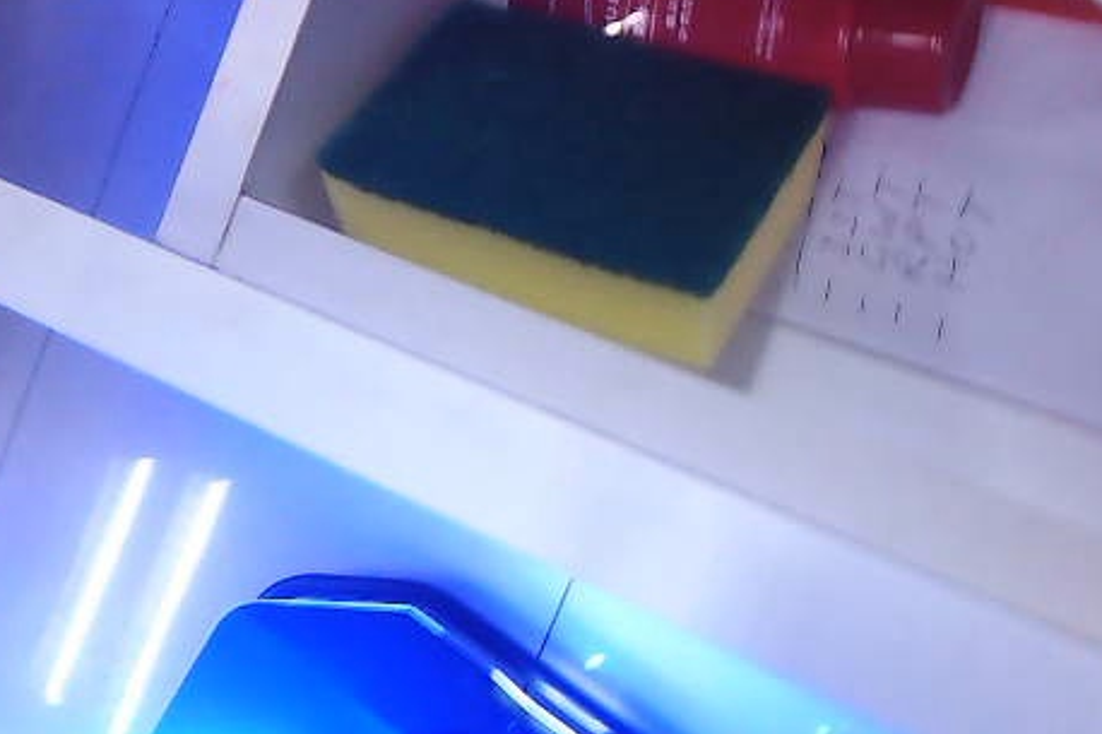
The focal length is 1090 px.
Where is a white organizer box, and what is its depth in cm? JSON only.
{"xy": [949, 516], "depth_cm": 22.0}
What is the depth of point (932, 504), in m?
0.22
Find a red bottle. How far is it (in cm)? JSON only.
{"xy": [862, 25], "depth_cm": 24.9}
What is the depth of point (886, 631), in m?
0.14
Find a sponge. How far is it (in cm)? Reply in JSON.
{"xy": [607, 181], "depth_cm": 24.5}
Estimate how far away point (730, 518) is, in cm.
14.6
